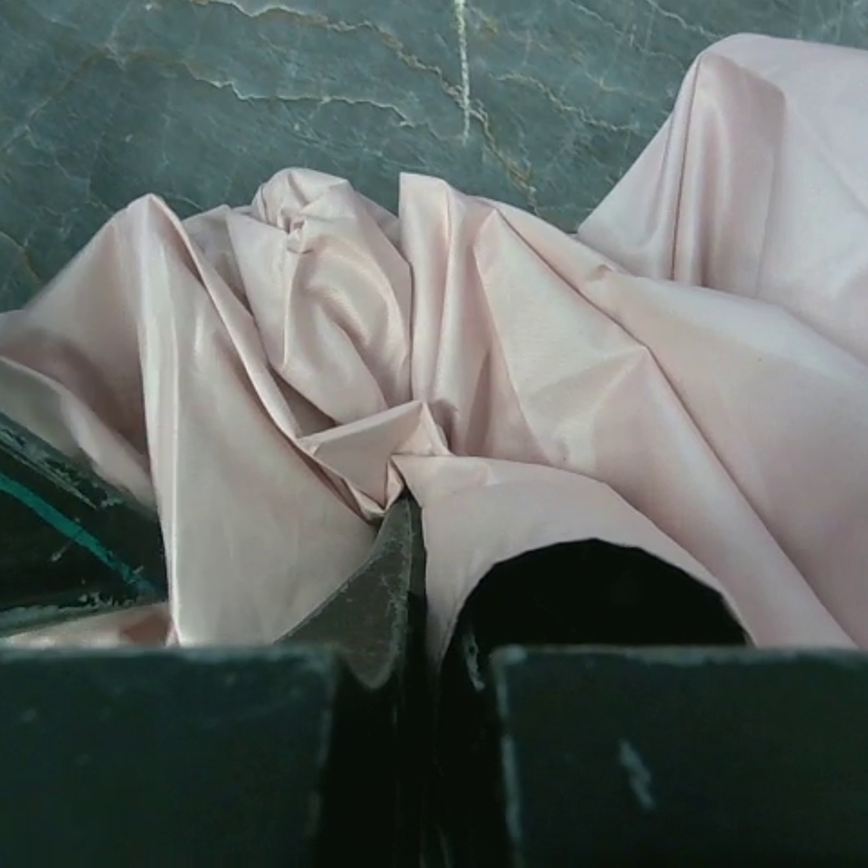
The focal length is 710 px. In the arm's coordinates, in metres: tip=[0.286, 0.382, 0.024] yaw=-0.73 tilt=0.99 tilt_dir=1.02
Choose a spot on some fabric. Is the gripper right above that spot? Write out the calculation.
Fabric: pixel (756, 379)
Spot straight below the gripper: (447, 517)
Error right in the image ~ 0.065 m
Error up in the image ~ 0.027 m
Image right, in the arm's axes = (cos(yaw), sin(yaw)) = (cos(-0.73), sin(-0.73)) = (0.745, -0.667)
Image up, in the arm's axes = (-sin(yaw), cos(yaw)) = (0.667, 0.745)
Move = error right * image right + error up * image up = 0.065 * (0.745, -0.667) + 0.027 * (0.667, 0.745) = (0.066, -0.023) m
New position = tip + move = (0.286, 0.382) + (0.066, -0.023) = (0.352, 0.359) m
Distance to move = sqrt(0.066**2 + (-0.023)**2) = 0.070 m
Lined up (within 0.02 m)? 0.070 >= 0.02, so no
